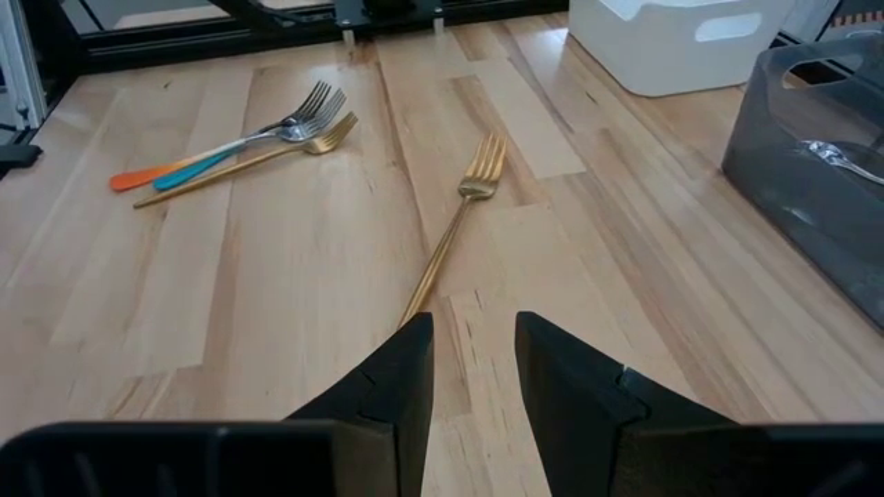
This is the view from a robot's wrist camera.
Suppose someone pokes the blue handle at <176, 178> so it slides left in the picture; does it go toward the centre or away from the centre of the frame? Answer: away from the centre
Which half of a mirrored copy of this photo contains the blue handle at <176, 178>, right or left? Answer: right
